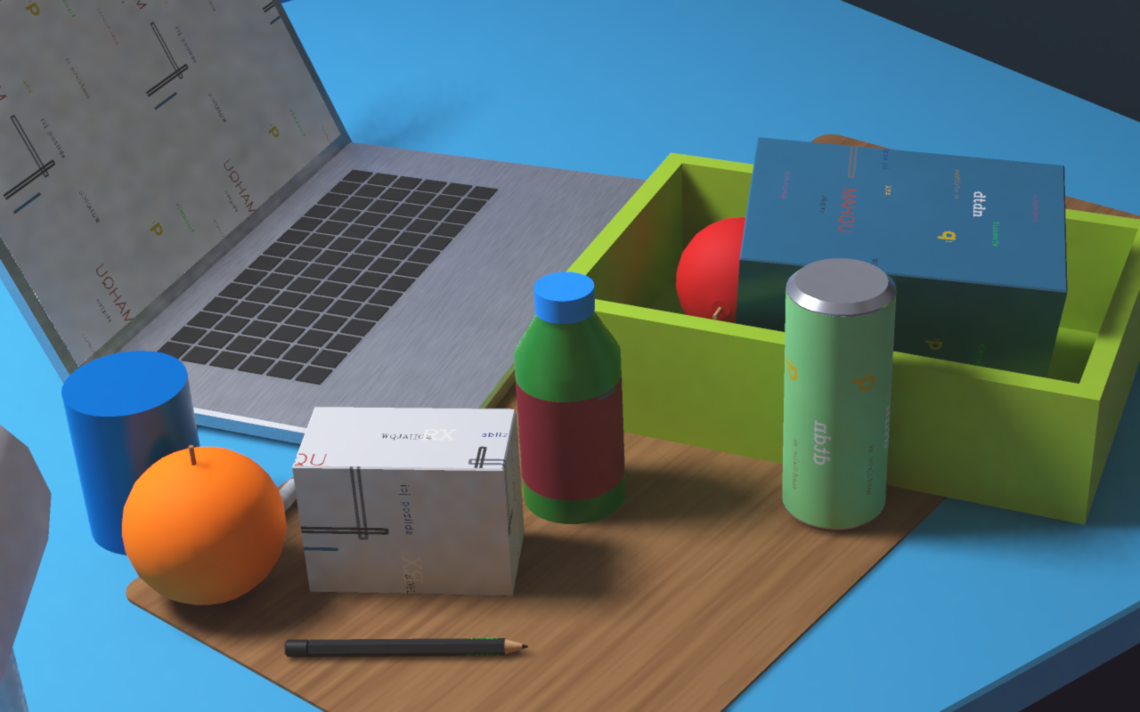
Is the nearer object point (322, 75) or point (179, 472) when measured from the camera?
point (179, 472)

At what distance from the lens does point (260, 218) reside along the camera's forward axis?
4.169 feet

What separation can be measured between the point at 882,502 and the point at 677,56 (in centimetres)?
64.2

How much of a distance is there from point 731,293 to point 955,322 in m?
0.143

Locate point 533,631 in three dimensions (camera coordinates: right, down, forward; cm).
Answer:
(-1.7, 13.2, 91.0)

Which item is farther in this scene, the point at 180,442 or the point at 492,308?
the point at 492,308

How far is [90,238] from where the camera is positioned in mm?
1131

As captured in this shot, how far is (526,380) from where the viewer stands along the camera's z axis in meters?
0.949

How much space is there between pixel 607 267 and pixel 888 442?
0.212m

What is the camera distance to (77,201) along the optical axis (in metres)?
1.128

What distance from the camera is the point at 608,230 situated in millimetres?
1102

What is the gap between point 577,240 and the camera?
4.030ft

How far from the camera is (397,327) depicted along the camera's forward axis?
114.2 centimetres

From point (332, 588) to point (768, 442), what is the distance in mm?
247

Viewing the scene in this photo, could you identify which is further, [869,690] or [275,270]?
[275,270]

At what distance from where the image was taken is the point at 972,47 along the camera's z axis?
1.500 m

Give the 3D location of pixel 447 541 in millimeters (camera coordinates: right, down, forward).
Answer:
(-59, 90, 919)
